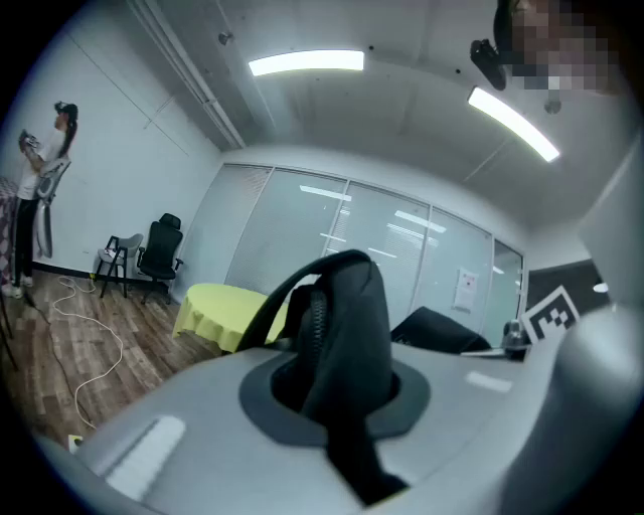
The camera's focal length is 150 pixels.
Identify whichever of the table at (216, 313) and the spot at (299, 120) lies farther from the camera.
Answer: The spot at (299, 120).
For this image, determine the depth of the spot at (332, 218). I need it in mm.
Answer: 1791 mm.
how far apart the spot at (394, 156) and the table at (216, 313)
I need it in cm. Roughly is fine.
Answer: 273 cm.
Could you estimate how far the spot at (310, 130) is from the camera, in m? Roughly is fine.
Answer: 2.11 m.
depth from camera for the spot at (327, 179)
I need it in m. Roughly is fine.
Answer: 1.91 m.
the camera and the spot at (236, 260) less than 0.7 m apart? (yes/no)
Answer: No.
